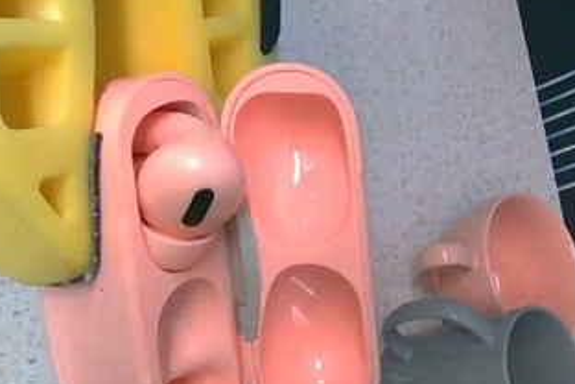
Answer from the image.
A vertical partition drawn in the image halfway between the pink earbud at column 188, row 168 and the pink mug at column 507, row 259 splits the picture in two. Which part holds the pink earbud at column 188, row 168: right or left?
left
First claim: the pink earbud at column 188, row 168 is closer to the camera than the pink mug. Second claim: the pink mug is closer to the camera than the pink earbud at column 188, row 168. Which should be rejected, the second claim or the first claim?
the second claim
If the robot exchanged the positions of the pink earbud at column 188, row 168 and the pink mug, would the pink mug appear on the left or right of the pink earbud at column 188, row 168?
left
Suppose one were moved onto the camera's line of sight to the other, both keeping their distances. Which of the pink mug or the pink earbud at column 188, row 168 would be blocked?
the pink mug
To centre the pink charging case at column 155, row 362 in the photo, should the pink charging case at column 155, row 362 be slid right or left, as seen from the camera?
right
